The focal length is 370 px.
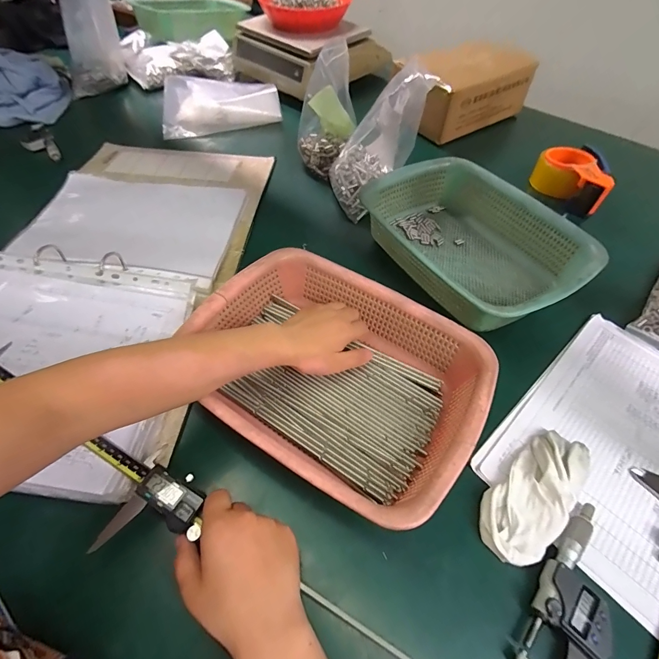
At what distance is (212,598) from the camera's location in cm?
25.6

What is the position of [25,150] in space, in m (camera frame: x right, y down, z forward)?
(-0.557, -0.327, 0.672)

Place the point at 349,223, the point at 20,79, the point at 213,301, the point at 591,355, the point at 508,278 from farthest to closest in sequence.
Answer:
the point at 20,79, the point at 349,223, the point at 508,278, the point at 591,355, the point at 213,301

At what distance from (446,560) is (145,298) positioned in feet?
1.388

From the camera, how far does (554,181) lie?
647mm

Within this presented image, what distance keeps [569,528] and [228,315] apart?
0.397 metres

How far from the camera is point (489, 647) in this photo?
296mm

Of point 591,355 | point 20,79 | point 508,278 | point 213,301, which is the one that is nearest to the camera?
point 213,301

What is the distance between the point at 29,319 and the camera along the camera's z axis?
42.6 centimetres

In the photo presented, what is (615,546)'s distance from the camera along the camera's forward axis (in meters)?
0.335

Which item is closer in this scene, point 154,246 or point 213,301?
point 213,301

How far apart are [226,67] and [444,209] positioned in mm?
674

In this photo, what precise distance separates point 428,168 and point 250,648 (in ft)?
1.990

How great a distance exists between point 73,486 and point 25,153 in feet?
2.191

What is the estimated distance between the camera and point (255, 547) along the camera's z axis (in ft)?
0.889

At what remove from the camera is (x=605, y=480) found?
369 millimetres

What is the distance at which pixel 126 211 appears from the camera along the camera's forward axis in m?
0.570

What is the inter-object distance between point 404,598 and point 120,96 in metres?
1.072

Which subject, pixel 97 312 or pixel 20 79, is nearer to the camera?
pixel 97 312

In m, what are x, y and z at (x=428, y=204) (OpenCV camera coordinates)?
(0.167, -0.211, 0.622)

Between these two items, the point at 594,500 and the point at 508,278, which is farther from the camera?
the point at 508,278

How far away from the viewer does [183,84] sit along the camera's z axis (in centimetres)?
78.2

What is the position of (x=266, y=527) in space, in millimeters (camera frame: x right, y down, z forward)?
(-48, 152, 283)
